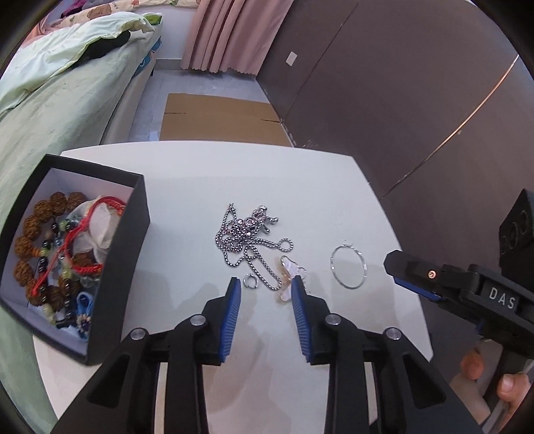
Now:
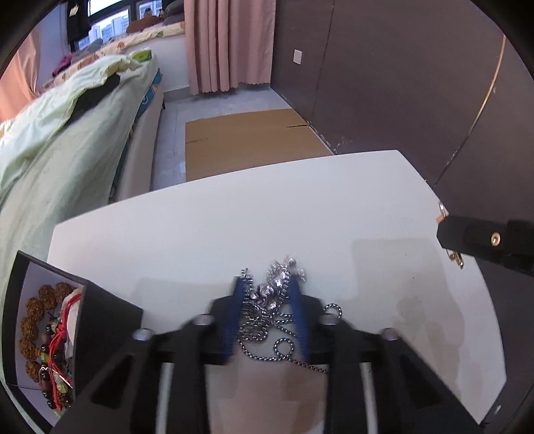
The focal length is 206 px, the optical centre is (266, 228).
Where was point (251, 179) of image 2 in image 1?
[240, 150]
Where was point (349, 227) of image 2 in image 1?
[302, 196]
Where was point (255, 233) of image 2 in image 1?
[239, 184]
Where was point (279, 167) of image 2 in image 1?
[260, 147]
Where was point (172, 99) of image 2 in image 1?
[161, 68]
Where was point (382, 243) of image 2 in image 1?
[324, 212]
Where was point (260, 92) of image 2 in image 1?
[245, 82]
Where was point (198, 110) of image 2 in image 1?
[183, 84]
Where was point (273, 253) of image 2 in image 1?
[250, 199]
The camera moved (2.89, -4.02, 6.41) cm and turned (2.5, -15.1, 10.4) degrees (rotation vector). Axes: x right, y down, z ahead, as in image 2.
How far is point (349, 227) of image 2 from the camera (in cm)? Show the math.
Match in image 1: (302, 196)
Lens distortion: small
With the camera's turn undone = (302, 196) rotated by (-2.5, 15.1, -10.4) degrees = (355, 191)
Parallax in y = 191 - 227 = -36 px
Pixels from centre = 191 - 228 = -37 px
Depth = (focal length * move down - pixels from centre * move ahead) / parallax = (206 * (-4.02) - (-37) * 6.41) / (-36) = (-828.12 - (-237.17)) / (-36) = -590.95 / (-36) = 16.4 cm
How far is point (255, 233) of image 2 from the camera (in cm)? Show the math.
Match in image 1: (239, 184)
Lens distortion: small
With the camera's turn undone = (239, 184) rotated by (-2.5, 15.1, -10.4) degrees = (287, 194)
Parallax in y = 194 - 233 = -39 px
Pixels from centre = 194 - 228 = -34 px
Depth = (focal length * move down - pixels from centre * move ahead) / parallax = (206 * (-4.02) - (-34) * 6.41) / (-39) = (-828.12 - (-217.94)) / (-39) = -610.18 / (-39) = 15.6 cm
